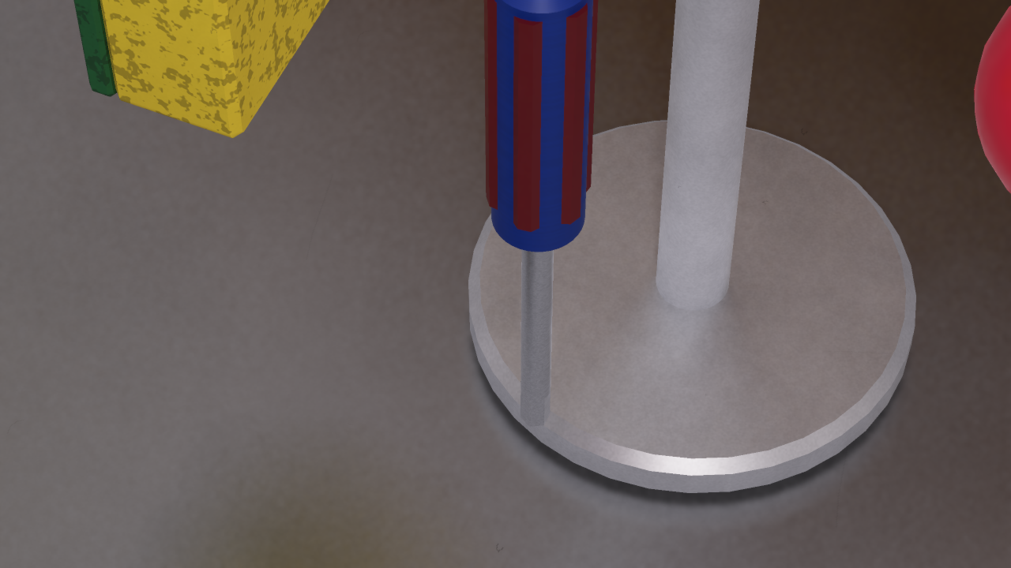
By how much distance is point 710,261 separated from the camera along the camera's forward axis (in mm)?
666

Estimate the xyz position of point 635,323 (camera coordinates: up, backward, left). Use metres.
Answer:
(-0.010, -0.679, -0.033)

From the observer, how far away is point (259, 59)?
574mm

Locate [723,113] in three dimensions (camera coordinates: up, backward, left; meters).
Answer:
(0.040, -0.621, -0.051)

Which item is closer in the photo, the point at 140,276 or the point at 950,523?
the point at 950,523

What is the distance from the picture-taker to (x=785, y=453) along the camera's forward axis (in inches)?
25.86

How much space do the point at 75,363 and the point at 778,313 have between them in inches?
7.20

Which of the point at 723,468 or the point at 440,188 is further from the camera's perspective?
the point at 440,188

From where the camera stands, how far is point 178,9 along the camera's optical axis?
0.55 m

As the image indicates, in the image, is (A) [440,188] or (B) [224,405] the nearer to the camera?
(B) [224,405]

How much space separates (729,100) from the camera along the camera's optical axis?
24.34 inches

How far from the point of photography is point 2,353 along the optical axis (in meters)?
0.69

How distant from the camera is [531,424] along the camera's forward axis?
54.2 cm

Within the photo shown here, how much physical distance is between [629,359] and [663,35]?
0.13m

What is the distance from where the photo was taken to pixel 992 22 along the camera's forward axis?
0.76 metres
